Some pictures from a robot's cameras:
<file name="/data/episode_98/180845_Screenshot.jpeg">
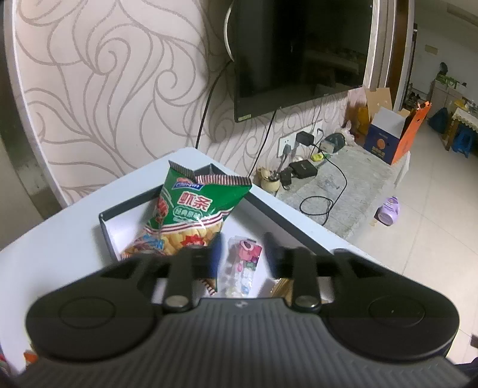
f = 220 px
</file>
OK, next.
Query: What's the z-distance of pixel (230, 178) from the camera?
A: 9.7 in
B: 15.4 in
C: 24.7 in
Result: A
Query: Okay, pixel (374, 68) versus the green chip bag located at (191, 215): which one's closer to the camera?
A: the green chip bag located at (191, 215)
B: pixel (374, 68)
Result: A
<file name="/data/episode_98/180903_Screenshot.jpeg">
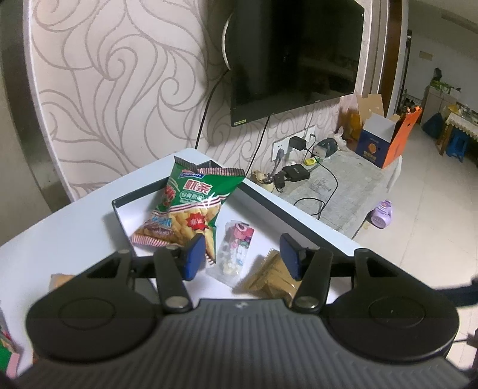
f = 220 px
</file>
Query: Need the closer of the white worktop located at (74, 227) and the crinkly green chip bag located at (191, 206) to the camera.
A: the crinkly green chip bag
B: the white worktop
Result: A
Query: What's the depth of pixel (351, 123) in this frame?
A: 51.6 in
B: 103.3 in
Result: A
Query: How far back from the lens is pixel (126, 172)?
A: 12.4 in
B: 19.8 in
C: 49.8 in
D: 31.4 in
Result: B
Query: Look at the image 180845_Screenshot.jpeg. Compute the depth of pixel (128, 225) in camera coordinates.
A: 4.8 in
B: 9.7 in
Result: B
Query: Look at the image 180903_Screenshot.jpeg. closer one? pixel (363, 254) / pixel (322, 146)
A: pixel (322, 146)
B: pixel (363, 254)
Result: B
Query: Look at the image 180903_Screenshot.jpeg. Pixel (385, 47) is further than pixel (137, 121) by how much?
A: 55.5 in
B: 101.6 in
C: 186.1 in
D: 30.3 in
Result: D
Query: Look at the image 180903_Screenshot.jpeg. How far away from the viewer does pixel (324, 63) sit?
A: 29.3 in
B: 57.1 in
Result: A
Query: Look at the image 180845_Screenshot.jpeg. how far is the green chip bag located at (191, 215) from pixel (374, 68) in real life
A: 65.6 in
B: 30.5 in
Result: A
